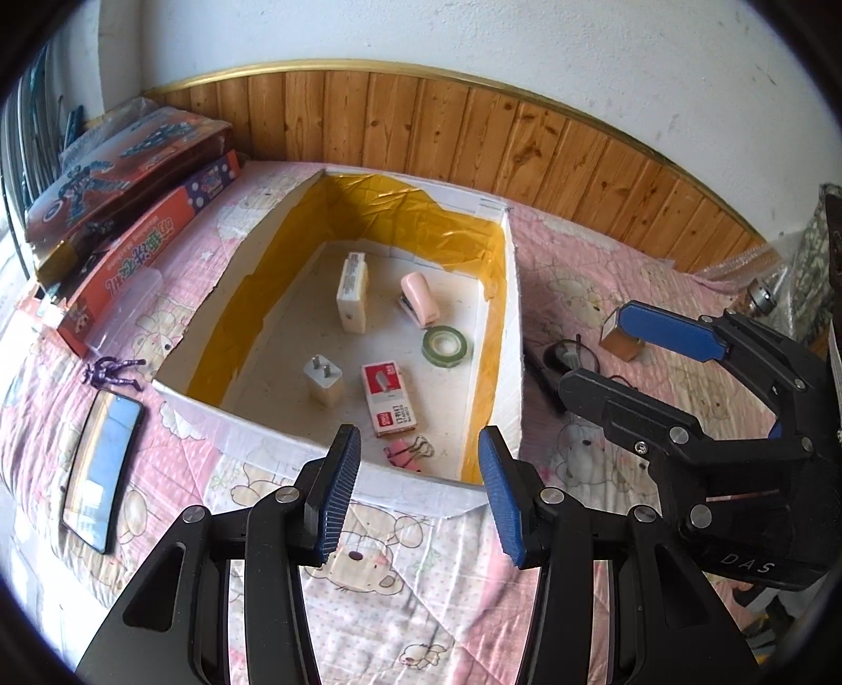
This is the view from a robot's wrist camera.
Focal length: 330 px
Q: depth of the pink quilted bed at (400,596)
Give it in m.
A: Roughly 0.203 metres.
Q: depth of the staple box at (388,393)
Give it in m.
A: Roughly 0.293 metres.
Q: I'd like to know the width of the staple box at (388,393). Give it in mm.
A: Just about 38 millimetres.
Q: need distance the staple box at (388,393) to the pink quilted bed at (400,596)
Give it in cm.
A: Close to 18.0 centimetres.
